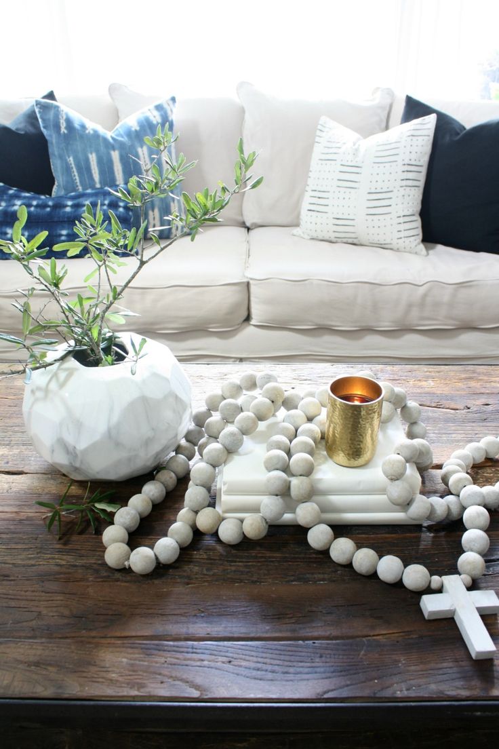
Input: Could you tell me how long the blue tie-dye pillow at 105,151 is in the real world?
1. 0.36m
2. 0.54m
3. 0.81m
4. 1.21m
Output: 2. 0.54m
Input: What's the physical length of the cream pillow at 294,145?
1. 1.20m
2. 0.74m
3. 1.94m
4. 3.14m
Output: 2. 0.74m
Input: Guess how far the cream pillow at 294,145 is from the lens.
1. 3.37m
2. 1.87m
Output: 1. 3.37m
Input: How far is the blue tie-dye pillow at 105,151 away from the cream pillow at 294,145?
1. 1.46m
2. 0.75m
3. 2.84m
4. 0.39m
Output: 2. 0.75m
